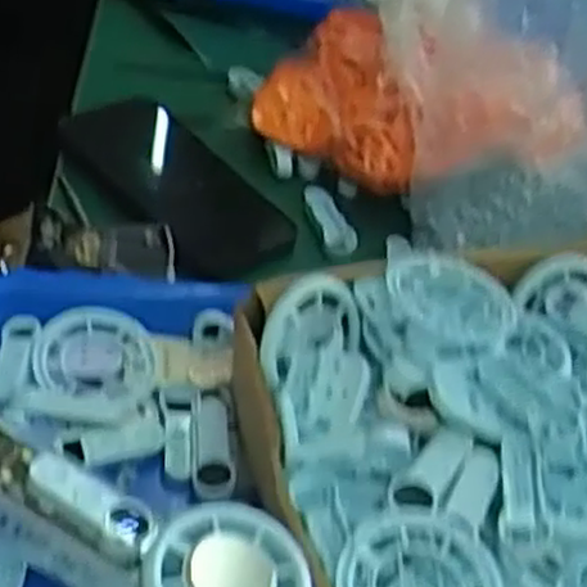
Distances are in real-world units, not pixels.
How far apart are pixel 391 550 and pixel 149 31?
0.45 meters

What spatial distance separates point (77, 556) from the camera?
1.110 ft

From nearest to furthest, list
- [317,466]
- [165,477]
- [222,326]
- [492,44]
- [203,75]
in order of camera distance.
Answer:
[317,466] < [165,477] < [222,326] < [492,44] < [203,75]

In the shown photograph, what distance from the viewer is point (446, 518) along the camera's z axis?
1.156ft

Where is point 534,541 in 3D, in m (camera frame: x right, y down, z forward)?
(0.089, 0.091, 0.351)

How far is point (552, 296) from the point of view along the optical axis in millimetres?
440

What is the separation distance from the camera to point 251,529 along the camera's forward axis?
1.099 feet

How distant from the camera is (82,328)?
0.46 m

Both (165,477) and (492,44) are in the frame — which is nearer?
(165,477)

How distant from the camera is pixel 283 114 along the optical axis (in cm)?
58.4

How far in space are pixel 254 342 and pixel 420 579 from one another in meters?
0.12

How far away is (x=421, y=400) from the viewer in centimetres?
38.3

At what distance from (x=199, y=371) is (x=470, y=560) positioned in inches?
6.70

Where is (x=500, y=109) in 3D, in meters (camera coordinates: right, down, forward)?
(0.117, -0.104, 0.553)

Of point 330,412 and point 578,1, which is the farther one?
point 578,1

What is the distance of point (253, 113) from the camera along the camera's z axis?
0.58 meters

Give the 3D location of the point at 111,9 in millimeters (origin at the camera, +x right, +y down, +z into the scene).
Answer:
(-132, -204, 696)

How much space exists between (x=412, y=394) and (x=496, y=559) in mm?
72

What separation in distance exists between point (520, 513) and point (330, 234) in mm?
230

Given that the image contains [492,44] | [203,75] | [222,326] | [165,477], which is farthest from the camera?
[203,75]

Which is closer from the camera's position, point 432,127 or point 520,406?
point 520,406

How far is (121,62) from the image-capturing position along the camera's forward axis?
2.183 feet

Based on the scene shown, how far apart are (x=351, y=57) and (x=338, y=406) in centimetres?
29.4
